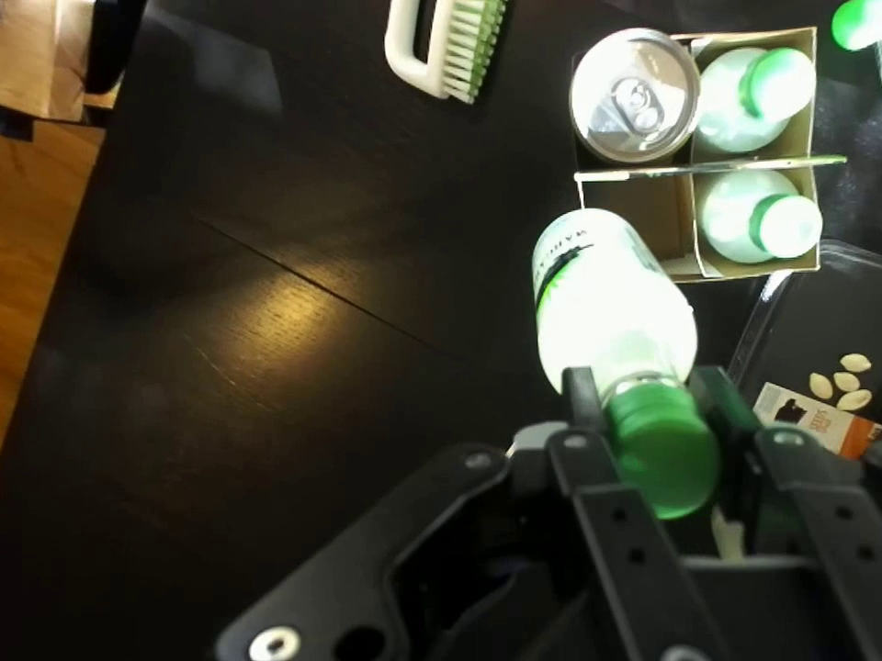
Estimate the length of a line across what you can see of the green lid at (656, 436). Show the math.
Physical size ≈ 3.0 cm
Edges: (632, 388), (694, 511)
Apparent size = √((694 - 632)² + (511 - 388)²) = 138 px
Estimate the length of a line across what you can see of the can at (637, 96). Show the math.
Physical size ≈ 5.4 cm
Edges: (570, 96), (698, 96)
Apparent size = 698 - 570 = 128 px
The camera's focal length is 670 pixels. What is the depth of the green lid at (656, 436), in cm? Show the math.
Distance = focal length · physical size / apparent size = 670 · 3.0 / 138 = 14.6 cm
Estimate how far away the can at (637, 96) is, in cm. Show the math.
Distance = focal length · physical size / apparent size = 670 · 5.4 / 128 = 28.3 cm
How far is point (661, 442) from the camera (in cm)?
14.0
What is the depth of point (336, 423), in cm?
51.3
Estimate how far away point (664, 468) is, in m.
0.142
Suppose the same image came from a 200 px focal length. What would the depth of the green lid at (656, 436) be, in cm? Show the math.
Distance = focal length · physical size / apparent size = 200 · 3.0 / 138 = 4.3 cm
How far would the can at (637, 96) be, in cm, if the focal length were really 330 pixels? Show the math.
Distance = focal length · physical size / apparent size = 330 · 5.4 / 128 = 13.9 cm
